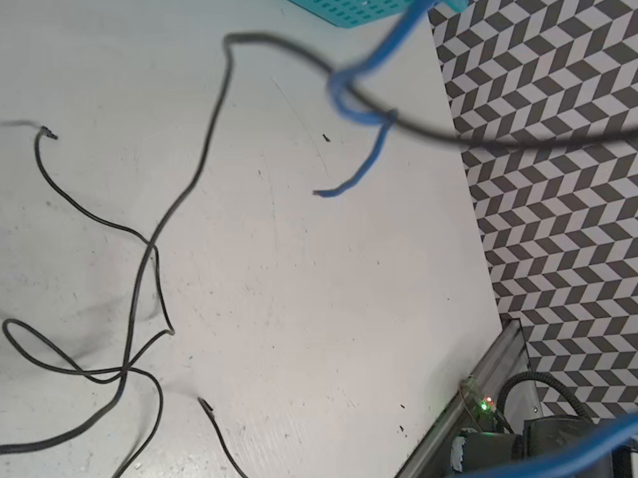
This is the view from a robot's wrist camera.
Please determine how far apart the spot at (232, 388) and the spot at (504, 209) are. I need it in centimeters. Close to 54.6 centimeters.
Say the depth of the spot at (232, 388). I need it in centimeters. I'd estimate 26.1 centimeters.
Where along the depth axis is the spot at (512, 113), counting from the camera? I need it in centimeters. It's roughly 65.3 centimeters from the lens.
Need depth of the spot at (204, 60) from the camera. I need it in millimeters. It's about 317 millimeters away.
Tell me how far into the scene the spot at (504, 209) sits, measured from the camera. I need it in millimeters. 675 millimeters, roughly.
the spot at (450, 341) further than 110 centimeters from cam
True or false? False
